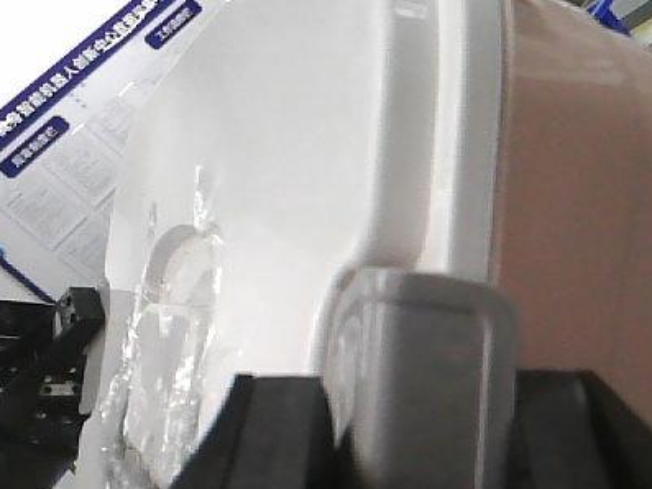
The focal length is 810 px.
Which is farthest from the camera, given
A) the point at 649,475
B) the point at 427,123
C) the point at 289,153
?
the point at 289,153

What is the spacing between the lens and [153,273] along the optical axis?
23.4cm

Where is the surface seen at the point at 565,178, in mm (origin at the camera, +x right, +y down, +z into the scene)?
(38, -11, 127)

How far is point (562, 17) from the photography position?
146mm

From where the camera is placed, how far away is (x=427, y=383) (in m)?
0.098

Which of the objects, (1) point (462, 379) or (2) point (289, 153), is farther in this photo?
(2) point (289, 153)

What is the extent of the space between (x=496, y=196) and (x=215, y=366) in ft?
0.284

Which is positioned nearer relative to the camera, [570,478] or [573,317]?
[570,478]

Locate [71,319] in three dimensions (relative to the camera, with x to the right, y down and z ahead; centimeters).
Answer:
(-12.7, 3.7, 42.6)

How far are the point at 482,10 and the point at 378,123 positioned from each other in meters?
0.027

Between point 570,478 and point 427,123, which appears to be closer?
point 570,478

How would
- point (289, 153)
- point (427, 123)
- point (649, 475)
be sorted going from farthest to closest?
point (289, 153) > point (427, 123) > point (649, 475)

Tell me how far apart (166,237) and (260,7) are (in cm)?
7.1

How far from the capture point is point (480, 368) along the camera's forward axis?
9.8cm

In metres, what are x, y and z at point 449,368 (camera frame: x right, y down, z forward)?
(0.015, 0.015, 0.098)

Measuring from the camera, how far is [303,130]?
0.144 m

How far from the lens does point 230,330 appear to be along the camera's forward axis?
173 millimetres

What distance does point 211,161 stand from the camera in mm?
203

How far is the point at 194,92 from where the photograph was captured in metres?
0.232

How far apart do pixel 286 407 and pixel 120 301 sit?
185 millimetres

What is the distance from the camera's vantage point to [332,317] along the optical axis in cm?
12.7

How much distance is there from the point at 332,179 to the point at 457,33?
2.9 cm

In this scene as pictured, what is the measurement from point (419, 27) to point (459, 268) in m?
0.036
